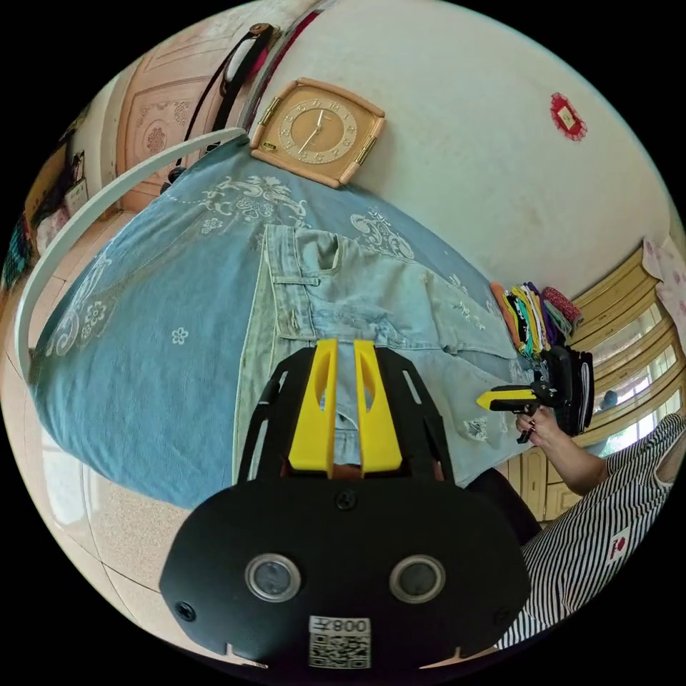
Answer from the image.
When point (203, 478) and point (206, 373) are compared by distance to the camera, the closer is point (203, 478).
Measured from the camera, point (209, 373) is 7 inches away.
For point (339, 324) versus point (392, 469), closer to the camera is point (392, 469).
How much farther point (313, 246) is than point (200, 291) from the camera: 4 inches.
